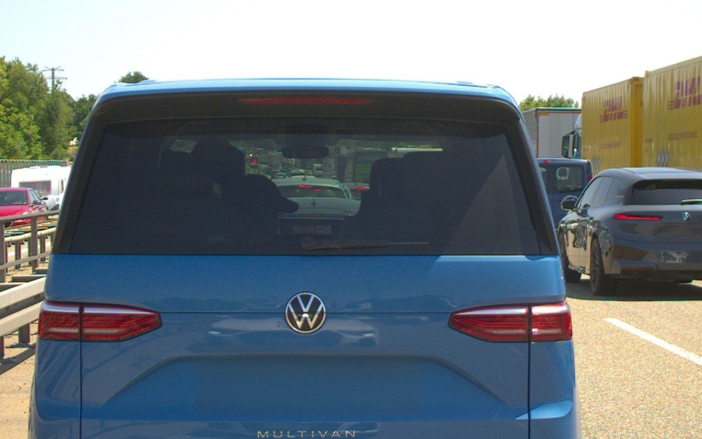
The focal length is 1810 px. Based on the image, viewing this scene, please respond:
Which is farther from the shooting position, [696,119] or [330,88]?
[696,119]

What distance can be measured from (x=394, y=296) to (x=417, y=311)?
89 mm

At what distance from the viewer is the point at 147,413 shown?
18.5ft

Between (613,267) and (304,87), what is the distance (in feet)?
60.5

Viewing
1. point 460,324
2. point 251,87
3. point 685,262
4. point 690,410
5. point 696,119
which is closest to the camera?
point 460,324

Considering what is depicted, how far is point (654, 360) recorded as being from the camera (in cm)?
1569

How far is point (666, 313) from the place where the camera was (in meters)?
20.8

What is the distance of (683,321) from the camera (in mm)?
19991

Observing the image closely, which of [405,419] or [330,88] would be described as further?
[330,88]

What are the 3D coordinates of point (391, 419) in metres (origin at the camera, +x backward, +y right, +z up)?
(-5.68, 0.13, -0.62)

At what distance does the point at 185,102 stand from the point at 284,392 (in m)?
0.95

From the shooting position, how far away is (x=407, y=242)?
567 cm

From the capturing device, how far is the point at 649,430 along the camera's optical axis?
11.2 metres

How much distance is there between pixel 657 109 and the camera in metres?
44.6

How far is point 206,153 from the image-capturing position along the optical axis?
5.69m

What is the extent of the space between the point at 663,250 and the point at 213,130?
1763 cm

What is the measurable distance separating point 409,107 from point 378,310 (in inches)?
25.0

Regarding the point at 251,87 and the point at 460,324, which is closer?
the point at 460,324

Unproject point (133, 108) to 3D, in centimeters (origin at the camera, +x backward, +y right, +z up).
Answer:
(-561, -68, 34)

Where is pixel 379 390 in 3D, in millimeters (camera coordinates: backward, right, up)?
(-5739, 91, -537)

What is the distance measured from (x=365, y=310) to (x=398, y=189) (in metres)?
0.43

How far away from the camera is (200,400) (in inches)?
223

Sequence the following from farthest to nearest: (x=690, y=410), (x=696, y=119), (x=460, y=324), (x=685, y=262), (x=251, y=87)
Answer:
(x=696, y=119), (x=685, y=262), (x=690, y=410), (x=251, y=87), (x=460, y=324)
